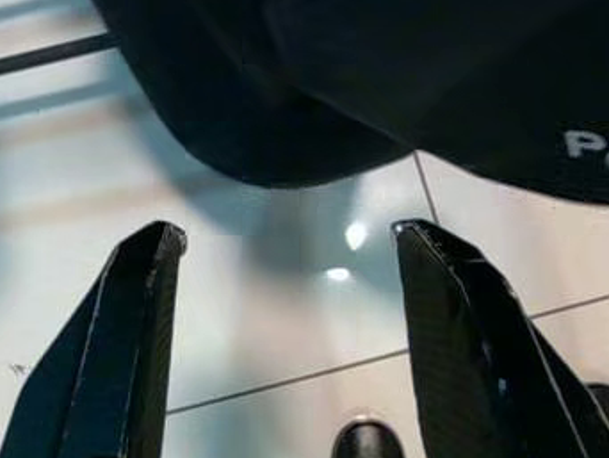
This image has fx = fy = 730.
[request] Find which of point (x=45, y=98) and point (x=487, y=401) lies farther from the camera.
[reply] point (x=45, y=98)
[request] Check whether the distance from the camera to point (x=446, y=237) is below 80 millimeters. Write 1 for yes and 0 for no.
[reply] 0
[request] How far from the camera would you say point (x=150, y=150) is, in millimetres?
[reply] 755
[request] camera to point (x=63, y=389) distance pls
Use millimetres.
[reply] 74
